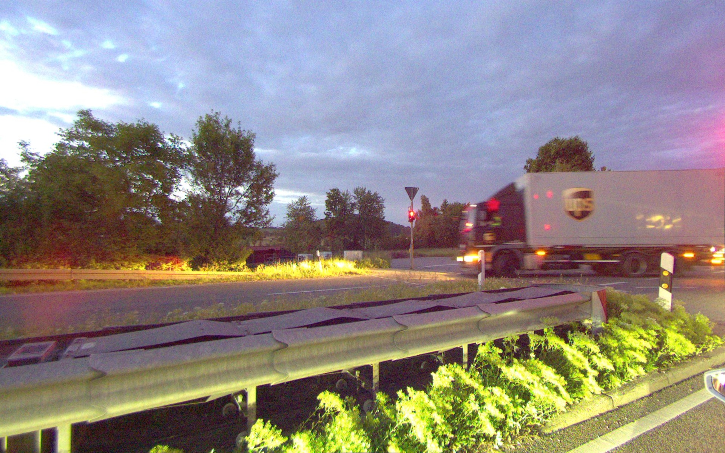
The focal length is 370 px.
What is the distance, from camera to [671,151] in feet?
16.0

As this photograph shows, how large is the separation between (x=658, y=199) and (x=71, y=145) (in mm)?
23028

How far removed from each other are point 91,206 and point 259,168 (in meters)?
7.51

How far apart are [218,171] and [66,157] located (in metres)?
5.92

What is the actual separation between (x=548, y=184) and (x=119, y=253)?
57.0 ft

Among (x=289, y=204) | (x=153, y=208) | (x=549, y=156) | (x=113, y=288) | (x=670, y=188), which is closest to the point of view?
(x=113, y=288)

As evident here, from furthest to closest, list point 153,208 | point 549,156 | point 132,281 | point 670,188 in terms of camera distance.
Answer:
point 549,156, point 153,208, point 670,188, point 132,281

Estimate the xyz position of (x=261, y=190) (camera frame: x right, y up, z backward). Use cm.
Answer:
(-504, 178, -1795)

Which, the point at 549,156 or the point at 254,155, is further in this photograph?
the point at 549,156

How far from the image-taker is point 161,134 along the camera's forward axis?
46.2 feet

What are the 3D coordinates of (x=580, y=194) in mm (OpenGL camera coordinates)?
(8416, 1316, -14560)

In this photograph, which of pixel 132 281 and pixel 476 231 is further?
pixel 476 231

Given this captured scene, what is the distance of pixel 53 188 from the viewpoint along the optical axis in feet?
55.0

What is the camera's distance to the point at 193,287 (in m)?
12.0

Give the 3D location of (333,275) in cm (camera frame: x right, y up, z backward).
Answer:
(-134, -188, -1572)

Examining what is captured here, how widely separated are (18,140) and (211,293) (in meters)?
11.7

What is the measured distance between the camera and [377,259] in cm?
2085

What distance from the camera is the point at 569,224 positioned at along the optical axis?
14.5 m

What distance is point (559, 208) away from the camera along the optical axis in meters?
14.6

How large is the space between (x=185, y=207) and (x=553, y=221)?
53.8 feet

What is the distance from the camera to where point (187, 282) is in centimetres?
1296

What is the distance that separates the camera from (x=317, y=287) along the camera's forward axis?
1180cm
